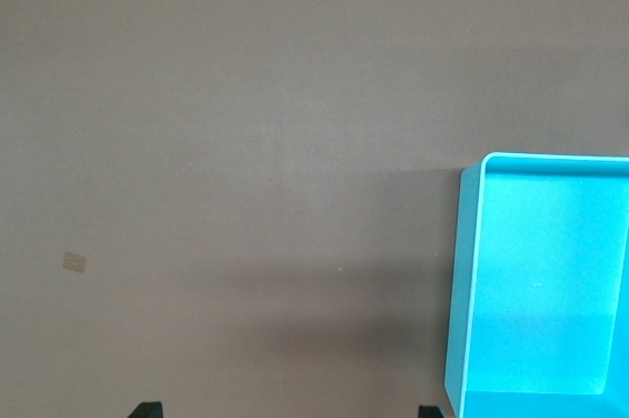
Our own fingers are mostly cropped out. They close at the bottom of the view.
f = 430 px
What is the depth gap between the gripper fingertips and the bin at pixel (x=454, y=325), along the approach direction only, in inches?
14.6 inches.
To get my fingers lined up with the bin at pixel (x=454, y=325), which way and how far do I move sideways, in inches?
Right: 7.1 inches.
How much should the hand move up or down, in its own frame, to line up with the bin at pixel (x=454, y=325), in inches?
Down: 2.7 inches.
